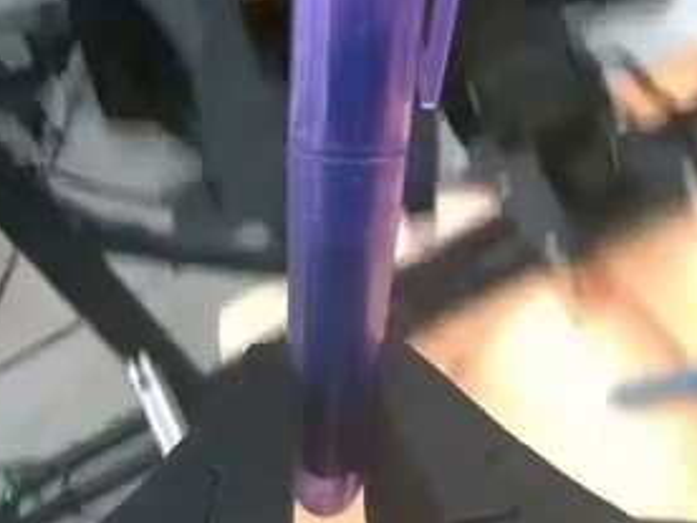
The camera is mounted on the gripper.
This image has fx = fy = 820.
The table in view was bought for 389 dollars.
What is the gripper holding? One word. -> Marker
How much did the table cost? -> 389 dollars
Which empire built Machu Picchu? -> The Inca Empire built Machu Picchu.
which one closer to camera, point (x=180, y=392) or point (x=332, y=382)? -> point (x=332, y=382)
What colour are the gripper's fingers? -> The gripper's fingers are black.
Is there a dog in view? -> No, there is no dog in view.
Of point (x=238, y=26) and the purple marker at pixel (x=349, y=157), which sits deeper in the scene? -> point (x=238, y=26)
Is point (x=675, y=226) or point (x=685, y=66) the nearer one? -> point (x=675, y=226)
What is the distance between the camera and point (x=526, y=488)? -> 6.9 cm
